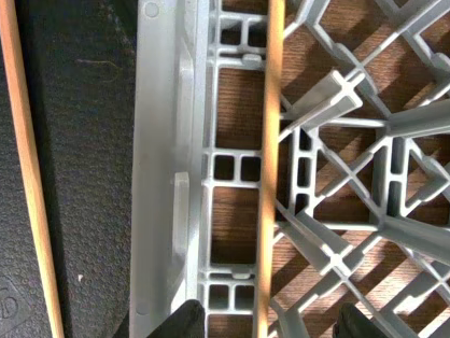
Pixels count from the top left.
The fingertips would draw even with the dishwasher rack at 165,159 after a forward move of 2.1 cm.
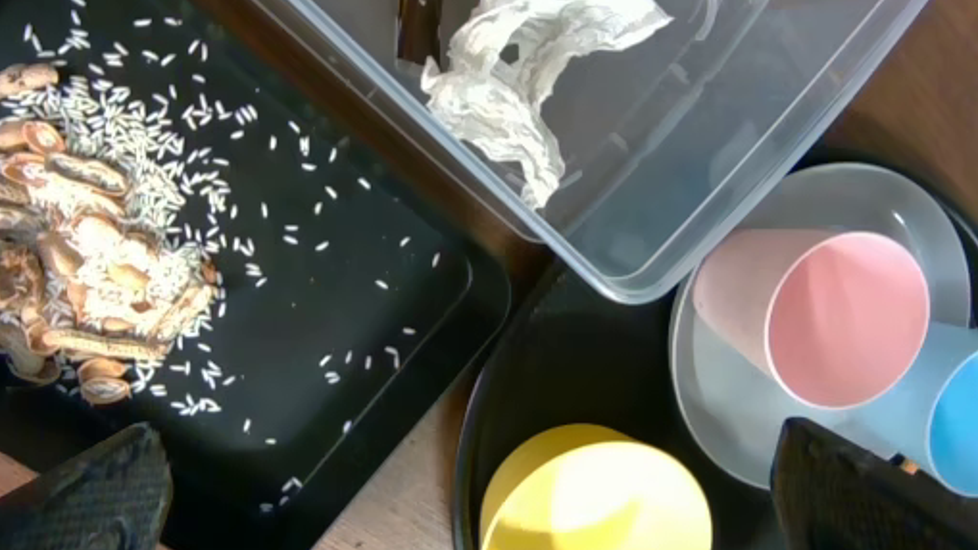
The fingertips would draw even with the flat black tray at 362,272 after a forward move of 19.5 cm.
